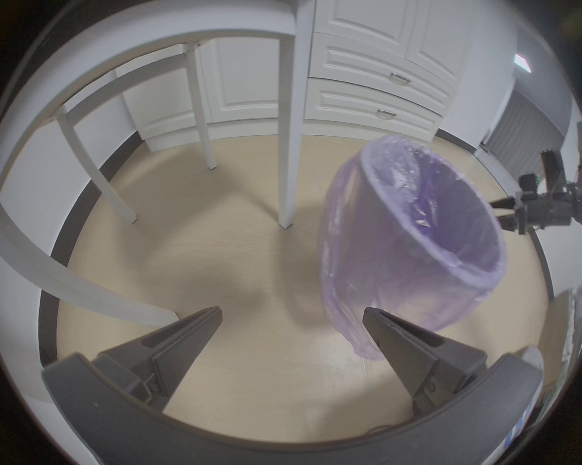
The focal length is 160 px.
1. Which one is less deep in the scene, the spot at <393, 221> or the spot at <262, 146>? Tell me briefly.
Closer: the spot at <393, 221>
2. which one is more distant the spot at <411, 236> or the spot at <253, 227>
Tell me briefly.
Farther: the spot at <253, 227>
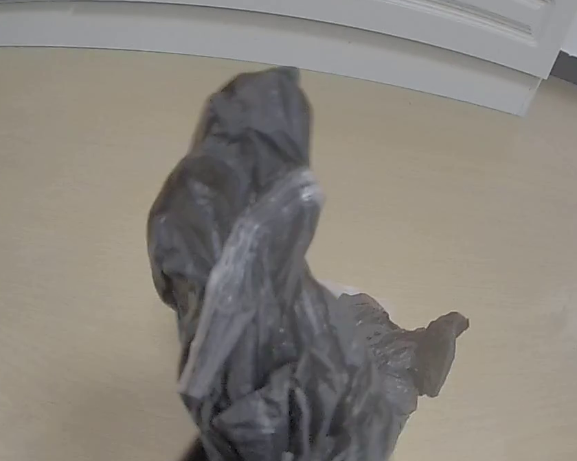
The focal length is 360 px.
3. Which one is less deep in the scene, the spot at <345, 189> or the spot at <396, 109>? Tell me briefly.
Closer: the spot at <345, 189>
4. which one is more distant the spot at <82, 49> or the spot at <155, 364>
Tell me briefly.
Farther: the spot at <82, 49>
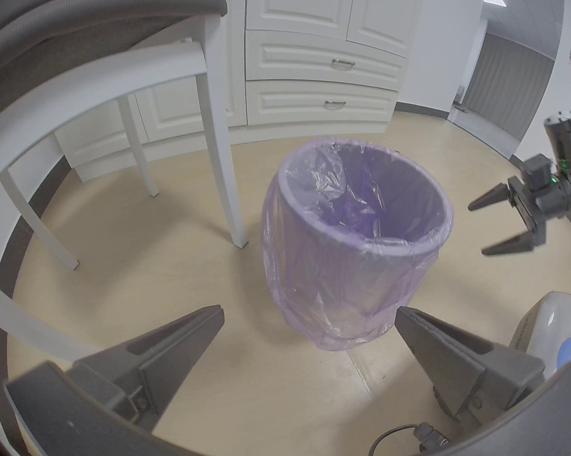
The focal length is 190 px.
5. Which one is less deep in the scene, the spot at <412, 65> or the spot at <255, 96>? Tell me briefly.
Closer: the spot at <255, 96>
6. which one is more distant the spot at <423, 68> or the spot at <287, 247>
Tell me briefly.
Farther: the spot at <423, 68>
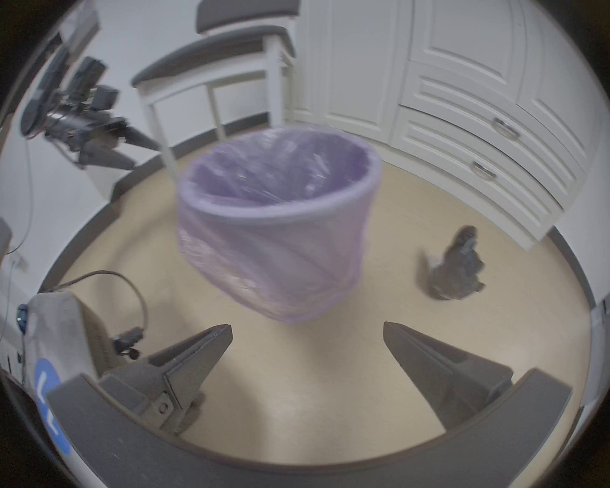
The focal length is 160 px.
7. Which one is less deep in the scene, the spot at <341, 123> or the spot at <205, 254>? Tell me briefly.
Closer: the spot at <205, 254>
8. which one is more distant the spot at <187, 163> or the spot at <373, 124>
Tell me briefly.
Farther: the spot at <187, 163>
